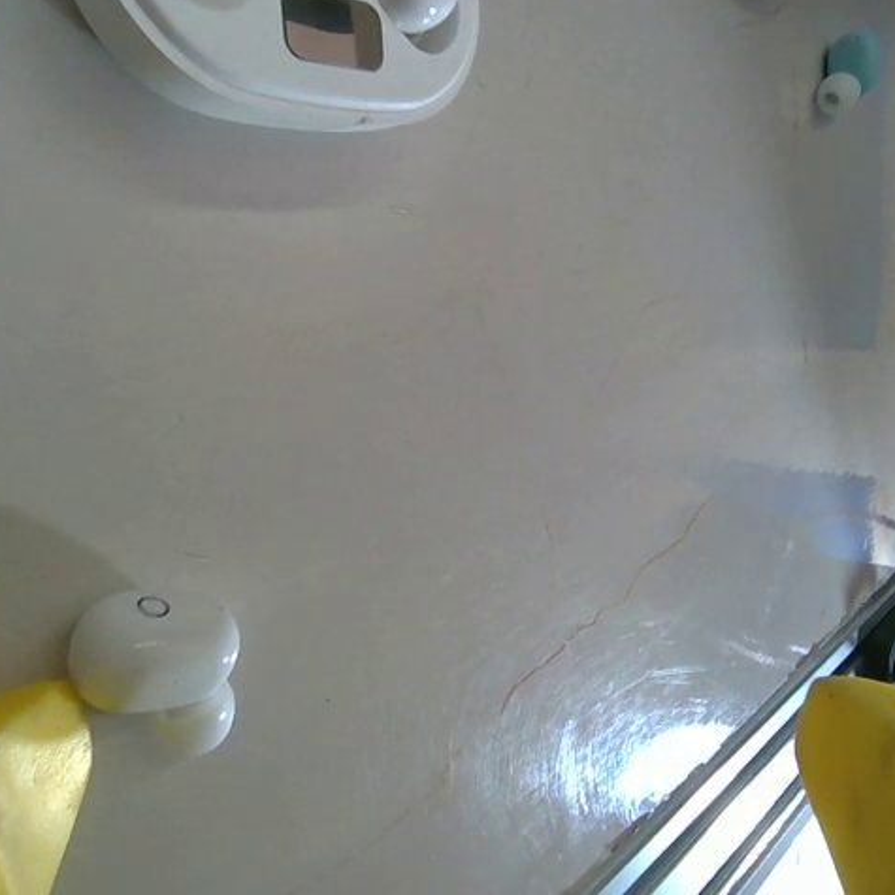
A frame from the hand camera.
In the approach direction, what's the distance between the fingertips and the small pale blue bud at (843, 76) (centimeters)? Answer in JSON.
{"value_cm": 19}
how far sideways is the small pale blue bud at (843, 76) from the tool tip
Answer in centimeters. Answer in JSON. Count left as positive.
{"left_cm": -13}
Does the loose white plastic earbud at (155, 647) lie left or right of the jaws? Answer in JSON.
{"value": "left"}
